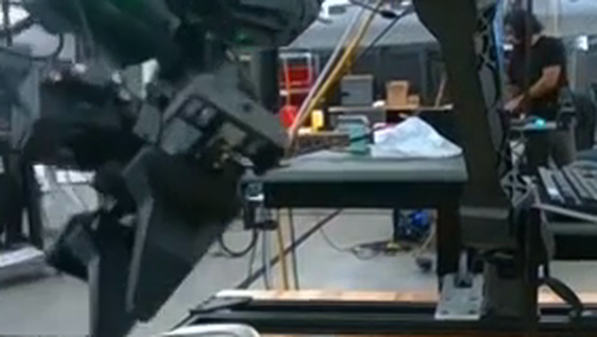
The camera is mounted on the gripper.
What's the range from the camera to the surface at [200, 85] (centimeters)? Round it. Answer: I'd say 37 centimeters.
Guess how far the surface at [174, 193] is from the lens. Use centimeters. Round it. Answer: Depth: 37 centimeters.
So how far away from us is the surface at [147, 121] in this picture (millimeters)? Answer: Maybe 386 millimeters.
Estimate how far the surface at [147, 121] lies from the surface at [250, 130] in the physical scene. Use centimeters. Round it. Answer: roughly 6 centimeters
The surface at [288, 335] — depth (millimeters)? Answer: 729 millimeters or so.
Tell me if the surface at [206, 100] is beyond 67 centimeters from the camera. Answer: No.
